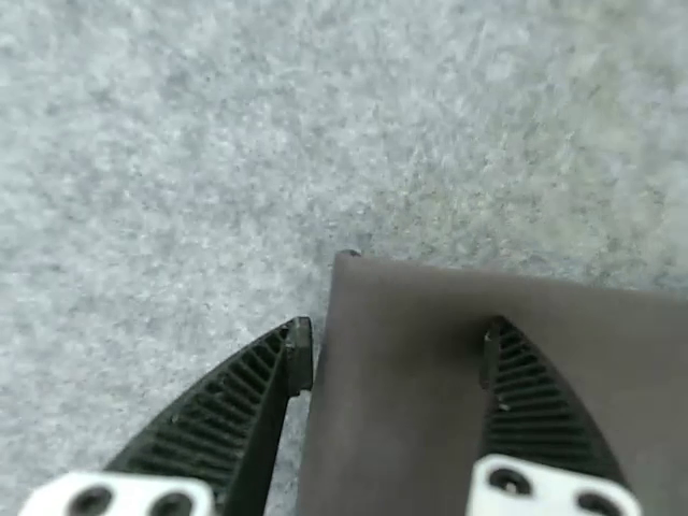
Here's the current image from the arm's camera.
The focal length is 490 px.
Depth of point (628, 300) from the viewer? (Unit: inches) ~5.2 inches
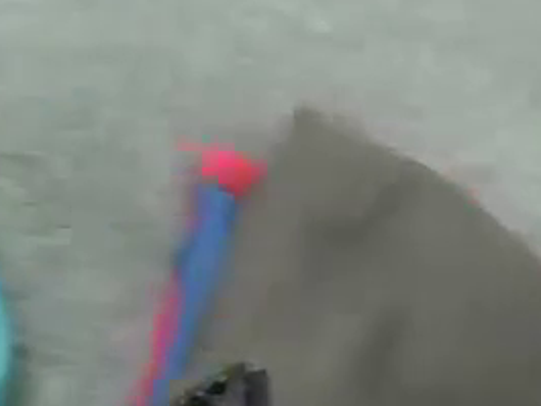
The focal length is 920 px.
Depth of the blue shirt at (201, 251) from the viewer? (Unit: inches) ~12.6 inches
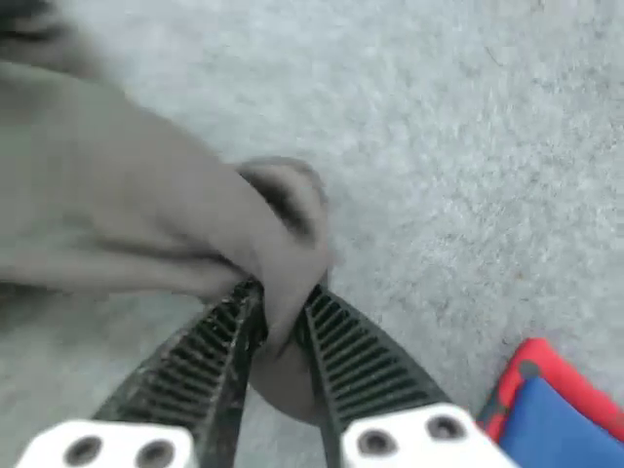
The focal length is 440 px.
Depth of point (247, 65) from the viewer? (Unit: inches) ~8.3 inches
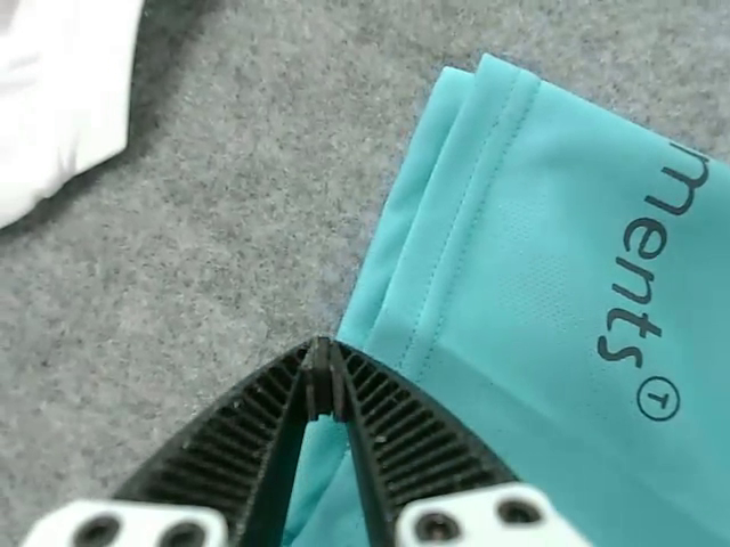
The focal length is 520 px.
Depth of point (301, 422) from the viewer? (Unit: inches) ~4.5 inches
